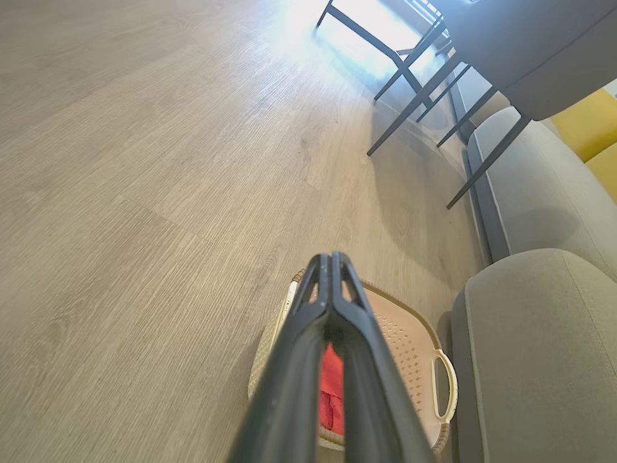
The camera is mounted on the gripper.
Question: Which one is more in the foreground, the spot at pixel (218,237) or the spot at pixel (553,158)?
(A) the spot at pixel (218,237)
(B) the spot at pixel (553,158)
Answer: (A) the spot at pixel (218,237)

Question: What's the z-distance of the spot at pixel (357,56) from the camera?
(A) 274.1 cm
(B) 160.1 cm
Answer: (B) 160.1 cm

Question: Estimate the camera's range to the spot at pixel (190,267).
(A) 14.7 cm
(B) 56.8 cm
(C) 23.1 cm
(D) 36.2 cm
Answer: (B) 56.8 cm

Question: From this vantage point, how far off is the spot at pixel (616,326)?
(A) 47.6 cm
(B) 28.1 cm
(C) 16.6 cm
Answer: (A) 47.6 cm

